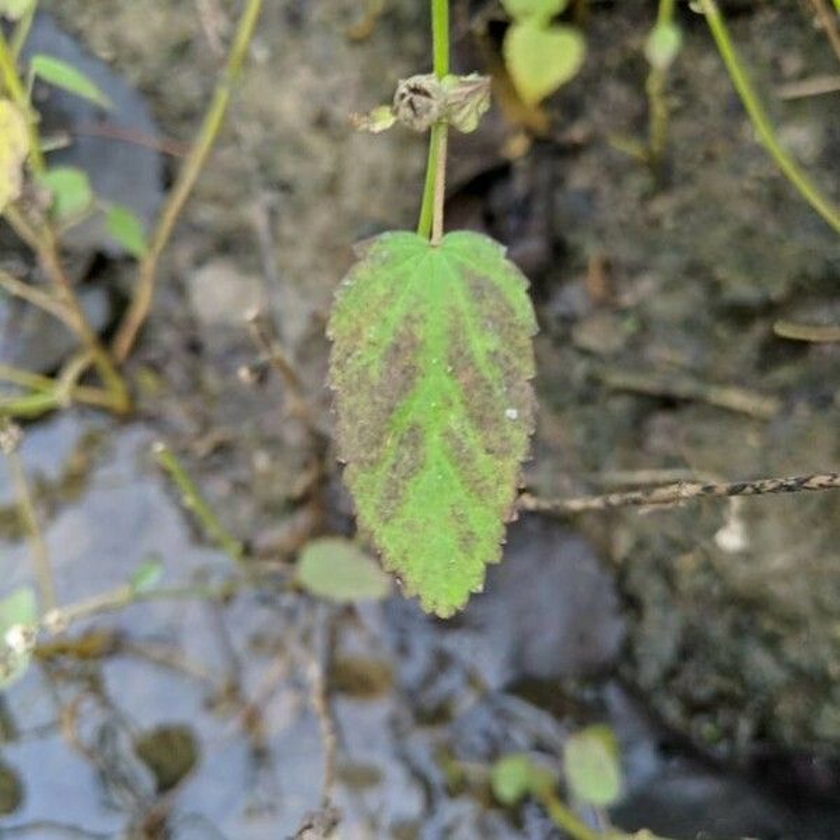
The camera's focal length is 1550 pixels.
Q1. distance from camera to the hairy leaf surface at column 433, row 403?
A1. Roughly 16.1 centimeters from the viewpoint.

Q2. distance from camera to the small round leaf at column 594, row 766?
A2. Roughly 20.5 centimeters from the viewpoint.

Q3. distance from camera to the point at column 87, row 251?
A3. Roughly 22.7 centimeters from the viewpoint.

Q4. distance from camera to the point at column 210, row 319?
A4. Roughly 22.8 centimeters from the viewpoint.

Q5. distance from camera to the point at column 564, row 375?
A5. Roughly 21.7 centimeters from the viewpoint.

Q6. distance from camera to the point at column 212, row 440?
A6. Roughly 22.6 centimeters from the viewpoint.

